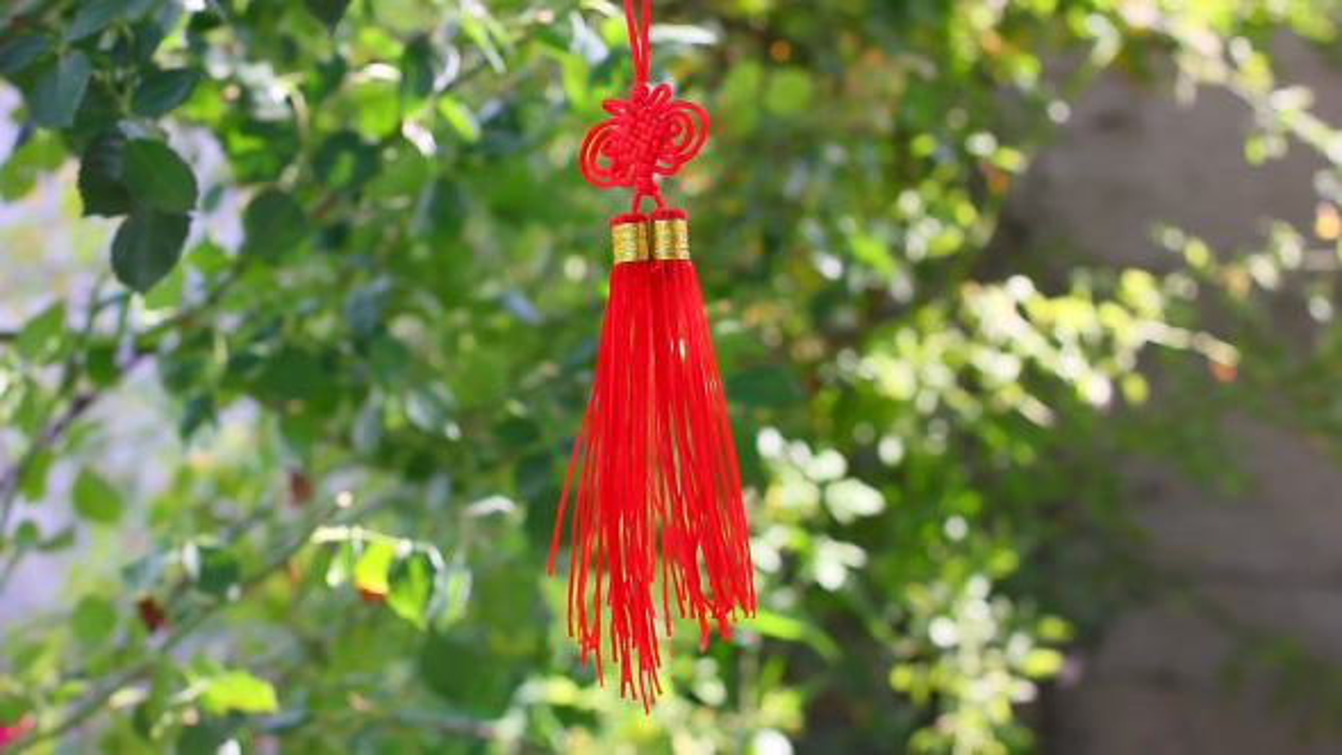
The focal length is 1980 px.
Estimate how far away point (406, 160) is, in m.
0.620
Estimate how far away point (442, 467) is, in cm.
71.5
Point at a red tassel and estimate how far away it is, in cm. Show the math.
Pixel: (651, 471)
Opposite edges: (647, 703), (660, 212)
Span in the image = sqrt((660 - 647)^2 + (703 - 212)^2) = 491 px
True span ≈ 12.4 cm
Depth = focal length * true span / span in the image = 1980 * 12.4 / 491 = 50.0 cm
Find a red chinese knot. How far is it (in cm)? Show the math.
Pixel: (642, 142)
Opposite edges: (587, 178), (697, 105)
Span in the image = sqrt((697 - 587)^2 + (178 - 105)^2) = 132 px
True span ≈ 3.3 cm
Depth = focal length * true span / span in the image = 1980 * 3.3 / 132 = 49.5 cm
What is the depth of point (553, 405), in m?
0.681
